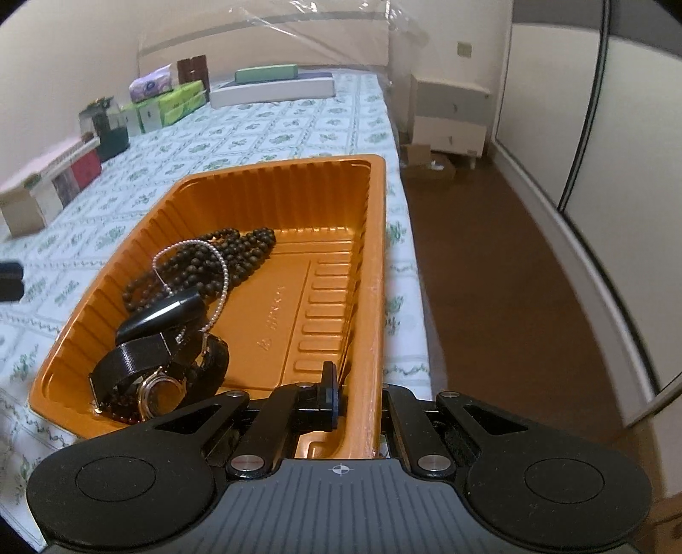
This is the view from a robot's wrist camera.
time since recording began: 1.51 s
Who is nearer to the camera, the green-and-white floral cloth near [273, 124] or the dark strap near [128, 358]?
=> The dark strap.
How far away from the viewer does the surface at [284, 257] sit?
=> 0.270 m.
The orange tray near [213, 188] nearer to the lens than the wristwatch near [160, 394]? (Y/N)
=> N.
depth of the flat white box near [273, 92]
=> 0.727 m.
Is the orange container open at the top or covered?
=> open at the top
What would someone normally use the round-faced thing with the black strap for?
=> telling the time
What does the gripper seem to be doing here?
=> gripping the edge of a container
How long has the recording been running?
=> The recording has been running for 1.51 s.
